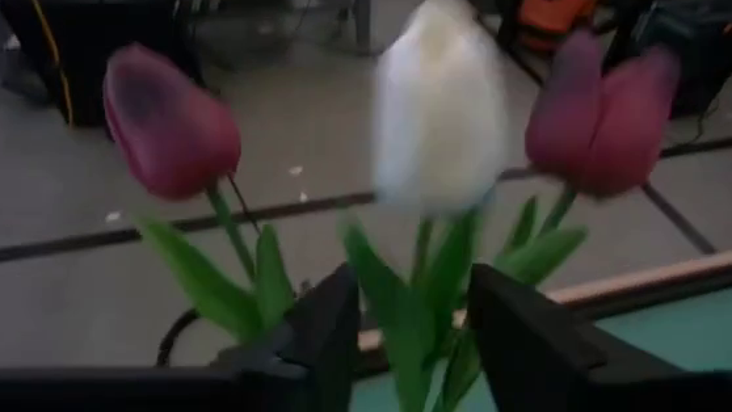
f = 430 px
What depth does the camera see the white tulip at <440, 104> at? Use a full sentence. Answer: The white tulip at <440, 104> lies at roughly 0.111 m from the camera.
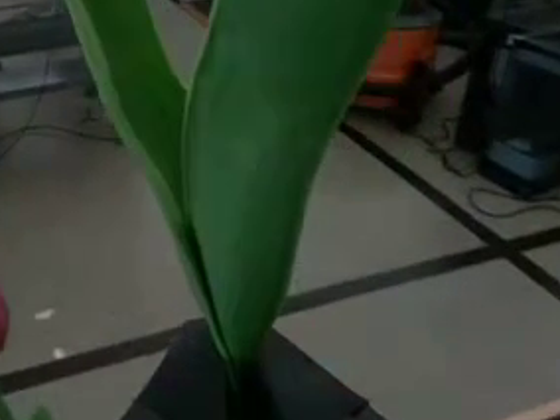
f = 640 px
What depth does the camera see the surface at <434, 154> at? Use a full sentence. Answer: The surface at <434, 154> lies at roughly 2.799 m from the camera.
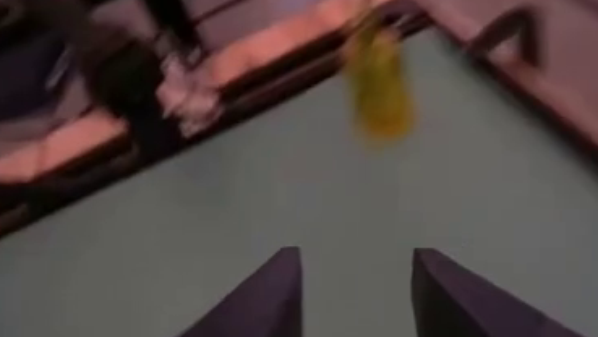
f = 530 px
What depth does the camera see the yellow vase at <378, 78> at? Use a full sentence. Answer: The yellow vase at <378, 78> lies at roughly 0.520 m from the camera.
